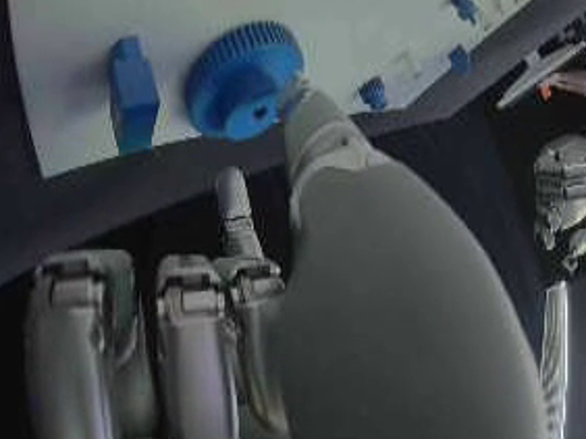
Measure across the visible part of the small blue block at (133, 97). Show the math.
Physical size: about 3.2 cm
Opposite edges: (126, 37), (140, 149)
Apparent size = sqrt((140 - 126)^2 + (149 - 37)^2) = 113 px
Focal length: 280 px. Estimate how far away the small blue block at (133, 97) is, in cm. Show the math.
Distance = focal length * physical size / apparent size = 280 * 3.2 / 113 = 7.9 cm
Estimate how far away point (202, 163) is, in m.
0.20
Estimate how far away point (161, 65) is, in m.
0.10
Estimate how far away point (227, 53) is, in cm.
10.4
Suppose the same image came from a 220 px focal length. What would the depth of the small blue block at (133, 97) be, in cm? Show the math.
Distance = focal length * physical size / apparent size = 220 * 3.2 / 113 = 6.2 cm
